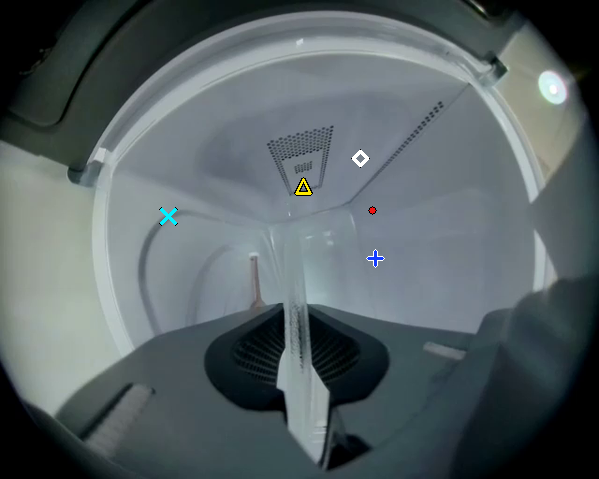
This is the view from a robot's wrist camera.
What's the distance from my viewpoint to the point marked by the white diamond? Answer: 12.3 cm.
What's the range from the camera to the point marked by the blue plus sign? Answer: 21.3 cm.
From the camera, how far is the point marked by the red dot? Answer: 18.8 cm.
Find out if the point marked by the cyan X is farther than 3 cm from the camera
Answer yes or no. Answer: Yes.
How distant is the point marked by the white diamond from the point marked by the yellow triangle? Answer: 8.9 cm.
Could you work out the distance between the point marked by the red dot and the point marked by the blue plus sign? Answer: 8.1 cm.
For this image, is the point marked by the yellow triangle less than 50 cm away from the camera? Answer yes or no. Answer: Yes.
